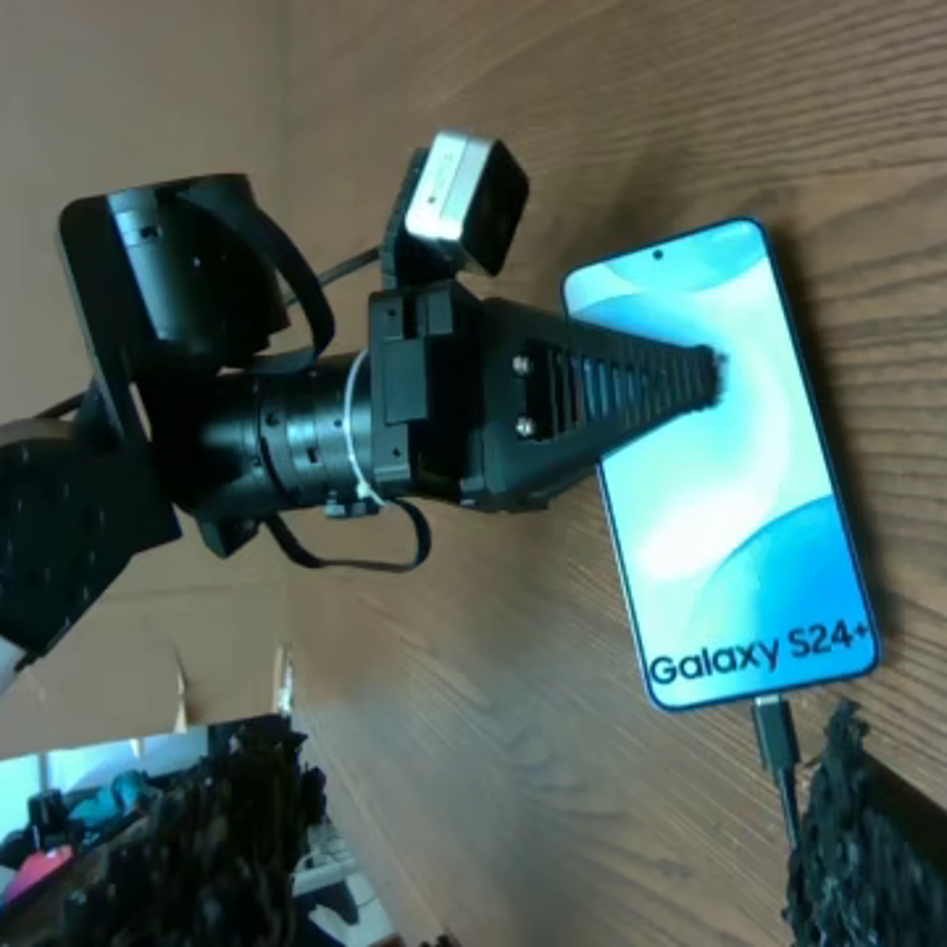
What is the fingertip distance to the phone? In metres, please. Just the number.
0.197
